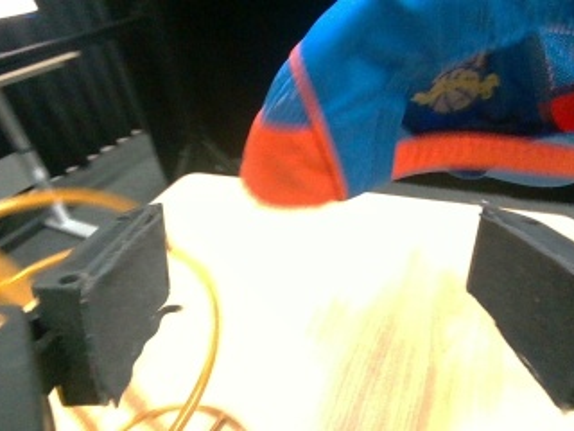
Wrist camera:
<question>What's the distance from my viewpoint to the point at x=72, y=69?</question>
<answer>2.16 meters</answer>
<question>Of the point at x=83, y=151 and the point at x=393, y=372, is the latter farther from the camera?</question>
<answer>nope</answer>
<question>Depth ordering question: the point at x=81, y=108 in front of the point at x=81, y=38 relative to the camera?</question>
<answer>nope</answer>
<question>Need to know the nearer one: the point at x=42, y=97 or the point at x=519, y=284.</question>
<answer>the point at x=519, y=284</answer>
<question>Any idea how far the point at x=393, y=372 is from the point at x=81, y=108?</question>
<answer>2.42 meters</answer>
